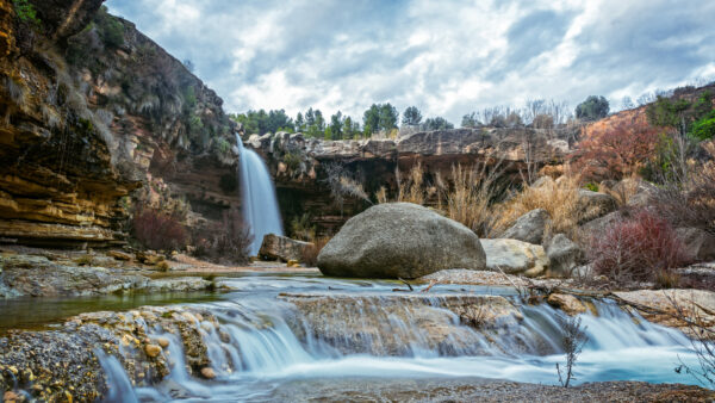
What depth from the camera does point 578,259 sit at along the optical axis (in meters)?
6.54

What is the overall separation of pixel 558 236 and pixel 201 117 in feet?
44.0

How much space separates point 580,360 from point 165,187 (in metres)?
14.0

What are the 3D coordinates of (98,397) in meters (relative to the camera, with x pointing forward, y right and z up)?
(1.41, -0.97, -0.74)

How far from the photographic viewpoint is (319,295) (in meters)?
3.02

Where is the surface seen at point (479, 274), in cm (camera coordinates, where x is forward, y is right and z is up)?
(530, 173, -104)

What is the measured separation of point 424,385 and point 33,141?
5438mm

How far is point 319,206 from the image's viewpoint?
1909cm

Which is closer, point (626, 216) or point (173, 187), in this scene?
point (626, 216)

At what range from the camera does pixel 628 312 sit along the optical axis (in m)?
3.54

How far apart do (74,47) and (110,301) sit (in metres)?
10.5

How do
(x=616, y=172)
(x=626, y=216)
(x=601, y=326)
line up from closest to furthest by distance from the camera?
(x=601, y=326) → (x=626, y=216) → (x=616, y=172)

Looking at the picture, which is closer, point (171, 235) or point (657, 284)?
point (657, 284)

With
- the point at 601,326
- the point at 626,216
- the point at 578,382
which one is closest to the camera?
the point at 578,382

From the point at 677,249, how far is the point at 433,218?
336 cm

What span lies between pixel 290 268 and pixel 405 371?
7.49 m

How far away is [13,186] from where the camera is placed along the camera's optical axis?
5137 millimetres

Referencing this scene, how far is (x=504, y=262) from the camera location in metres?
6.51

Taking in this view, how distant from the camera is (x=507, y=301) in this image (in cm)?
325

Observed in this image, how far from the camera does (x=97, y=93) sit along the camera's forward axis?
1110 centimetres

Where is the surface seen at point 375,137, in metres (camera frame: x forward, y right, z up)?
(18.09, 0.89, 3.08)

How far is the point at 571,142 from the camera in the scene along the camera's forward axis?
20.8 metres

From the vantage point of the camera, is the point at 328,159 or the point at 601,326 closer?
the point at 601,326
